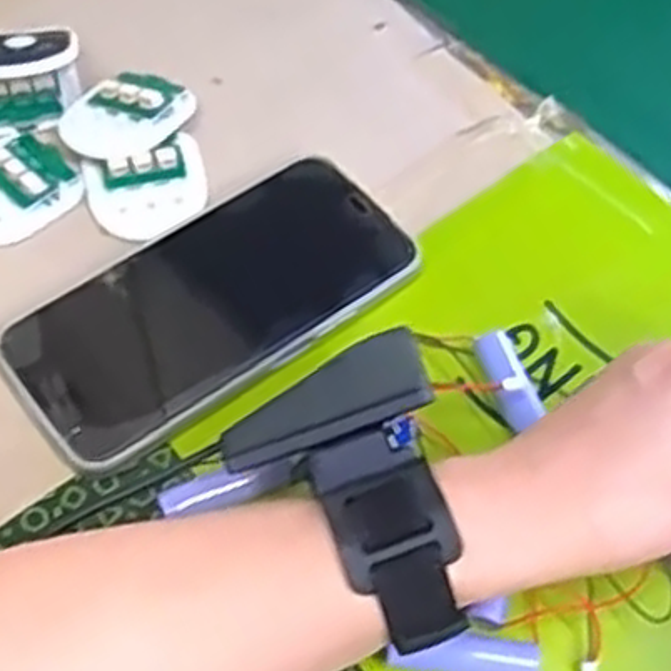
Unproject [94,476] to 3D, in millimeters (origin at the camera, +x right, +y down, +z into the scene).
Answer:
(-86, 50, 405)

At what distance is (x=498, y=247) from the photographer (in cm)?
46.9

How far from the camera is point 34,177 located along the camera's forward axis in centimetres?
47.0

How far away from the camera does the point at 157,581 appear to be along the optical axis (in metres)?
0.326

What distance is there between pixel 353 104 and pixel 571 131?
103mm

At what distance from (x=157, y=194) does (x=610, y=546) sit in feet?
0.799

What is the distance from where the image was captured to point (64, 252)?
0.458 meters

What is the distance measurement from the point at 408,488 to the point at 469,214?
0.592 ft

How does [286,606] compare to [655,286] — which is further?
[655,286]

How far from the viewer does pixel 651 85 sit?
1.159m

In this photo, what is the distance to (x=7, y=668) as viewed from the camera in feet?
1.035

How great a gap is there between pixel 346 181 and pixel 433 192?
0.129ft

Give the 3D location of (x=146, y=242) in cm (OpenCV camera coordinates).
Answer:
(-7.8, -3.8, 45.8)

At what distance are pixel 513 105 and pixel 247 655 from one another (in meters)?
0.295

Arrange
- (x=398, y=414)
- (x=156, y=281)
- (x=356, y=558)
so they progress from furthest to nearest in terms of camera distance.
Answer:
1. (x=156, y=281)
2. (x=398, y=414)
3. (x=356, y=558)

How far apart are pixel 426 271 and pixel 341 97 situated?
0.104m

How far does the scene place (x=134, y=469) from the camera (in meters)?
0.410

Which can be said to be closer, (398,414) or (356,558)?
(356,558)

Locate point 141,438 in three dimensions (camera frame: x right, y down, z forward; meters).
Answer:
(-0.070, 0.037, 0.407)

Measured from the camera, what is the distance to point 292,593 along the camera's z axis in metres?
0.327

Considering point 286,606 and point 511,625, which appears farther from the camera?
point 511,625

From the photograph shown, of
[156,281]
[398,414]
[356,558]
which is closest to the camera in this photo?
[356,558]

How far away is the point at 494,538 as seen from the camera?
331 mm
